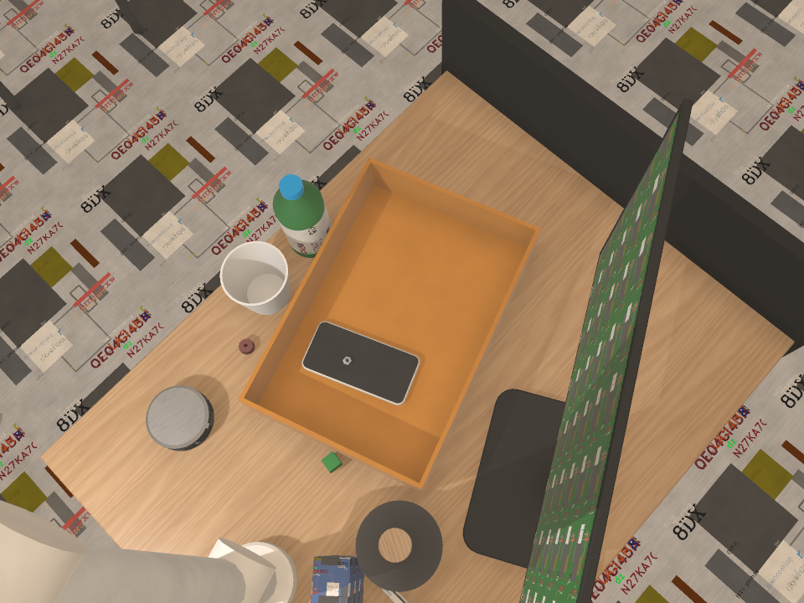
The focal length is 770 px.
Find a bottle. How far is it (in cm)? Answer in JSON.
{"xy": [301, 214], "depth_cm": 100.5}
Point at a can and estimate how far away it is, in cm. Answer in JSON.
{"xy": [179, 418], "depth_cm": 102.9}
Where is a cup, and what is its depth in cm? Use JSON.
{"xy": [256, 277], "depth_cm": 111.8}
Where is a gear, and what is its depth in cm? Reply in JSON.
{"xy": [244, 346], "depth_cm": 108.1}
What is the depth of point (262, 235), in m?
1.907
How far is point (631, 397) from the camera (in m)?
0.591
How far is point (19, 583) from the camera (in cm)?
43.6
